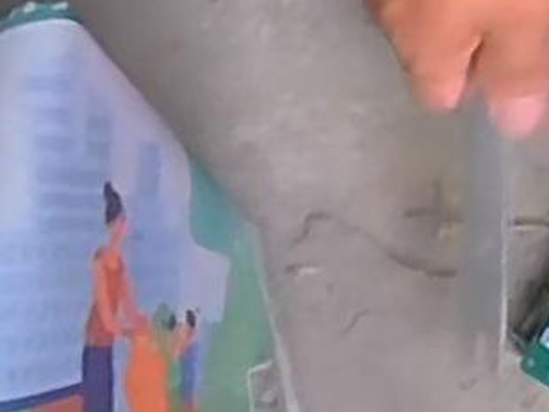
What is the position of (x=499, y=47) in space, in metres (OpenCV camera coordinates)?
(0.080, -0.056, 0.391)

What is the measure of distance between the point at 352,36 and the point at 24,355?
34.7 centimetres

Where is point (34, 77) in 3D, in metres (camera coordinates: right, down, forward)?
(-0.052, -0.028, 0.248)

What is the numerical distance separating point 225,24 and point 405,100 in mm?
99

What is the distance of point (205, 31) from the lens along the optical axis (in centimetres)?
55.7

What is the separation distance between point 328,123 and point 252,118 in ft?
0.122

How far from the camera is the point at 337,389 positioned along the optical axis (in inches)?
19.77

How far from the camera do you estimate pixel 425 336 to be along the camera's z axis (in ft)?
1.637

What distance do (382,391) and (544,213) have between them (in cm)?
11.2

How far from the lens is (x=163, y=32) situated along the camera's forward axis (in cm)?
55.8

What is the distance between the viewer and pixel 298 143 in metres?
0.537

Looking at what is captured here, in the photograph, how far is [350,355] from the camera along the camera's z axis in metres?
0.504

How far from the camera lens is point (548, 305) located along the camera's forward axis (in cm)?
50.0

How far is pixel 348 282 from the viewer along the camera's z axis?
1.674 ft

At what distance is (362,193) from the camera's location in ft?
1.721

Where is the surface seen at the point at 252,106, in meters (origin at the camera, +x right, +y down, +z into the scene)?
(-0.011, -0.049, 0.545)

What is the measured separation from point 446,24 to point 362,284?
16.8 cm
